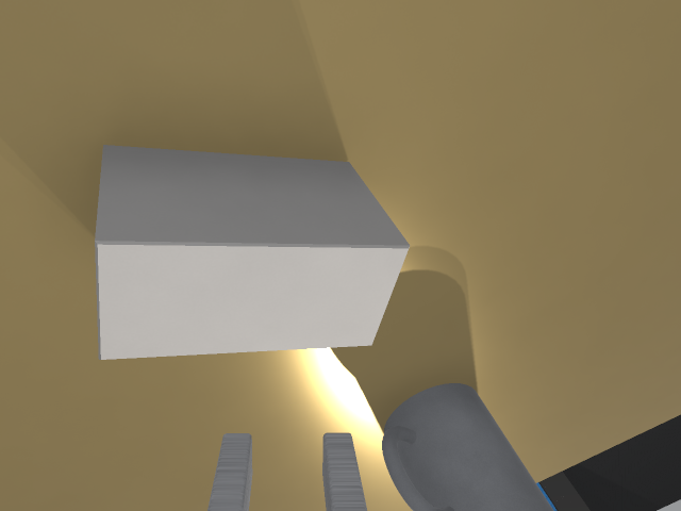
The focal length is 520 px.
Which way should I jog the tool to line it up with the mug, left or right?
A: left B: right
B
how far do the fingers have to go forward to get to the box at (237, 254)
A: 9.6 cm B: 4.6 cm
B
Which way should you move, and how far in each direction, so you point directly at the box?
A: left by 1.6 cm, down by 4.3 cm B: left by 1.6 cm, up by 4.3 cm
B
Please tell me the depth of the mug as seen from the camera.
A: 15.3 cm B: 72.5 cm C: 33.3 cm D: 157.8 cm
C
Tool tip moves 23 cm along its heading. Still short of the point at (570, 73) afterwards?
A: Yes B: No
B
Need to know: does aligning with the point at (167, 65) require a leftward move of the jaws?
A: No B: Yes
B
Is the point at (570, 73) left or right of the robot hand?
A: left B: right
B
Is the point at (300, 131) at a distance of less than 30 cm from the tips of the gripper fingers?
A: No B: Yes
B
